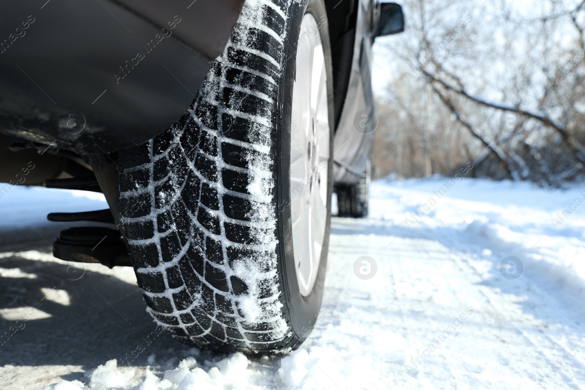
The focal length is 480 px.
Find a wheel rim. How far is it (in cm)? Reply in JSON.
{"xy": [309, 154], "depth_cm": 84.6}
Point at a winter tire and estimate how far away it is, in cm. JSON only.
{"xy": [354, 197], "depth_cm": 236.5}
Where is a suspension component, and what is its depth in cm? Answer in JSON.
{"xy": [92, 246], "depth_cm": 73.1}
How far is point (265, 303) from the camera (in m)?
0.654
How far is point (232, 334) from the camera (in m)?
0.688
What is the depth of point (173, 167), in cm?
62.3
